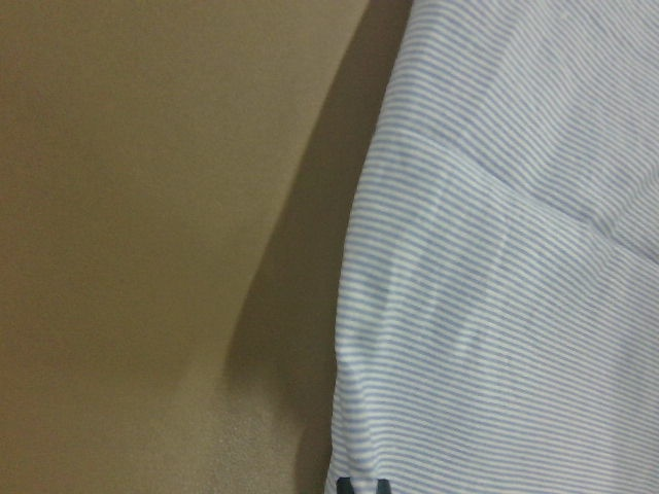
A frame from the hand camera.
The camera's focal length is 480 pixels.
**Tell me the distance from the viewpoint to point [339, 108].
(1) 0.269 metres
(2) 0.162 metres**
2

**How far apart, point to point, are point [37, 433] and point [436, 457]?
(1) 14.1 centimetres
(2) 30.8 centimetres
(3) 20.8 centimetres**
1

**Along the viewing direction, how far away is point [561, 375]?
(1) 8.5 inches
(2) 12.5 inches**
1

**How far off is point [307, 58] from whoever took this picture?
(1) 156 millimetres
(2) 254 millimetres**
1

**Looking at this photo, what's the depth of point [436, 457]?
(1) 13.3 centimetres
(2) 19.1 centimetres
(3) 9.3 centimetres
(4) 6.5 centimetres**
2

